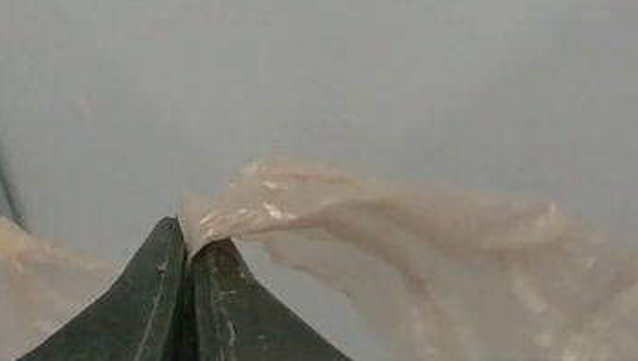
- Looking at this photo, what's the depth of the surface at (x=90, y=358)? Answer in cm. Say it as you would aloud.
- eight centimetres
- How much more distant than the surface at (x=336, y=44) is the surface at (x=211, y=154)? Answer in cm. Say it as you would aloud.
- eleven centimetres
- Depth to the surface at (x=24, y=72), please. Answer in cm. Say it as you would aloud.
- eighty-two centimetres
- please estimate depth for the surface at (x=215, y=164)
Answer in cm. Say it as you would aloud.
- seventy-six centimetres
